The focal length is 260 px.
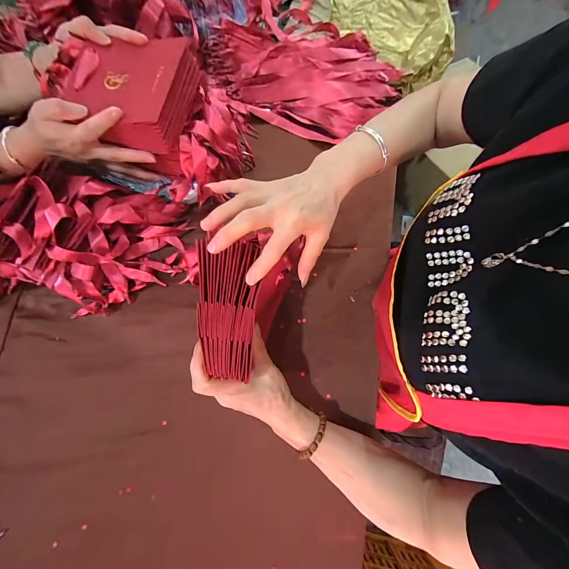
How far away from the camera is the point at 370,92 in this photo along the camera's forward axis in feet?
1.602

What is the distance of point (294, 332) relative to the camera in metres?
0.389

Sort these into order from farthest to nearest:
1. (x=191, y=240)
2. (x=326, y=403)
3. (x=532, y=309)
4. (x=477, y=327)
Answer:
(x=191, y=240) > (x=326, y=403) > (x=477, y=327) > (x=532, y=309)

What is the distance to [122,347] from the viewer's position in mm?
395

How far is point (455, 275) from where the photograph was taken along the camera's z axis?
0.680ft

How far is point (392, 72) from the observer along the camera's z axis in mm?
494

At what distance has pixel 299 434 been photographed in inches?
11.13

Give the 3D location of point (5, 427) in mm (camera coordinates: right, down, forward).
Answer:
(-384, 197, 365)

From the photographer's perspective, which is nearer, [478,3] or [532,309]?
[532,309]

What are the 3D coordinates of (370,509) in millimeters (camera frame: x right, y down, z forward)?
(86, 225, 264)

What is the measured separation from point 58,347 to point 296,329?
0.356 meters

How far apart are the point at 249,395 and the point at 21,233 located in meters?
0.346

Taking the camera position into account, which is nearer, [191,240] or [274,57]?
[191,240]

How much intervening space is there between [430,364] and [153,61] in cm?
47.8

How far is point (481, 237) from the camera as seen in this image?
19.2cm

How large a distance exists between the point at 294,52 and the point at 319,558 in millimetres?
791

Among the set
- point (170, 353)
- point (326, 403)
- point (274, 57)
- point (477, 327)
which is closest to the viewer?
point (477, 327)

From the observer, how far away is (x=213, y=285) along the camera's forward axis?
0.268 m

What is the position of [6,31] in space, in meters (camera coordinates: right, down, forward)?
(-0.525, -0.479, 0.500)

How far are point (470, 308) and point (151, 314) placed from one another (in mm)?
400

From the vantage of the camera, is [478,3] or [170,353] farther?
[478,3]

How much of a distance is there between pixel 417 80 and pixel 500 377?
58.6 centimetres

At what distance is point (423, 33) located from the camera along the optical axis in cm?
50.9
